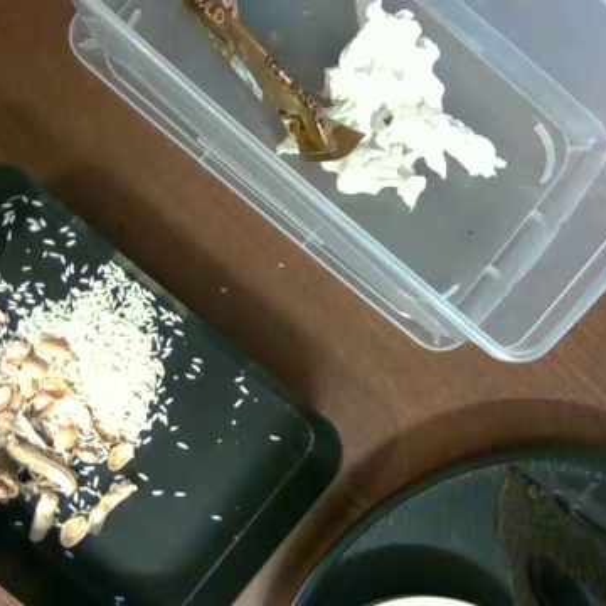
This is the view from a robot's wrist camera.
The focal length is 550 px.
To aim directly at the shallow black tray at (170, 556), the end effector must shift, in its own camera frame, down.
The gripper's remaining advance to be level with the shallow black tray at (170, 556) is 16.8 cm.
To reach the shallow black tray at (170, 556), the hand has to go left.
